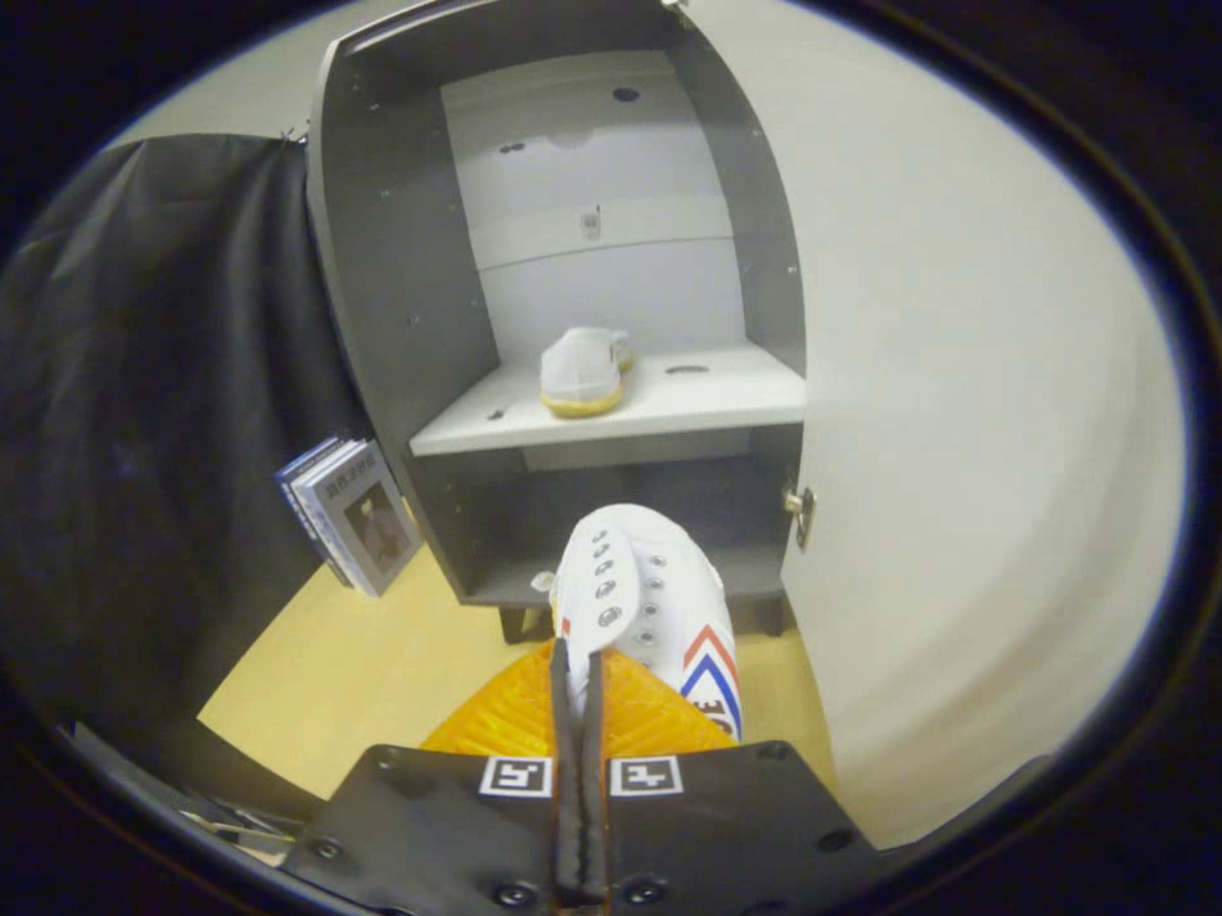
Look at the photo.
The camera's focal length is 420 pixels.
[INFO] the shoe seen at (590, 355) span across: 5.9 centimeters
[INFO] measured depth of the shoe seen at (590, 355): 29.4 centimeters
